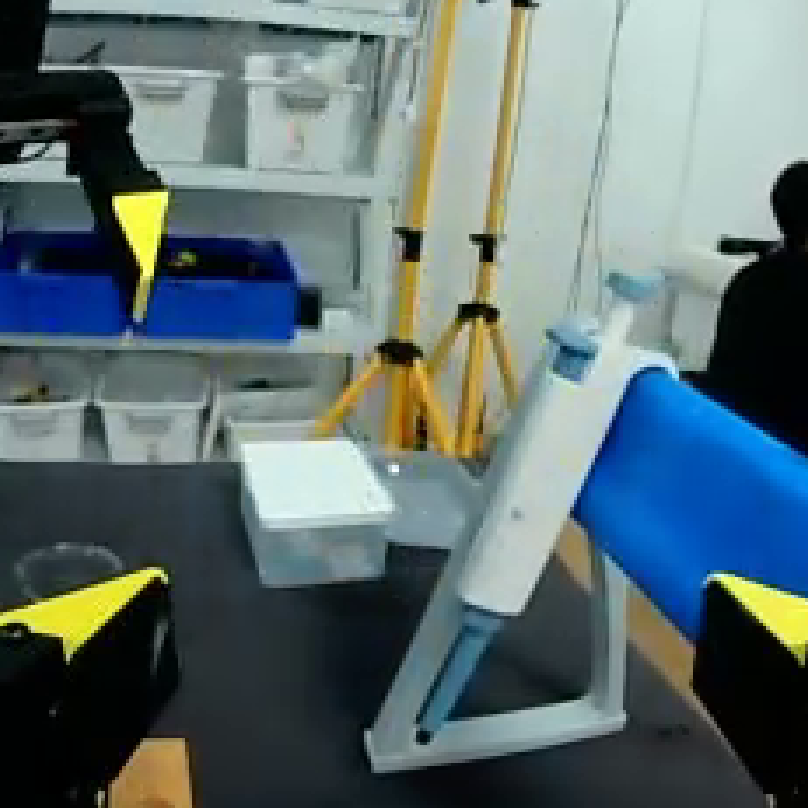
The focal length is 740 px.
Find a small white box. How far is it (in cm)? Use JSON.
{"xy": [313, 501], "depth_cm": 54.9}
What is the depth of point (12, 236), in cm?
199.6
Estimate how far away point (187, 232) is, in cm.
224.2
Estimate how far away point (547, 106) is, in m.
2.476
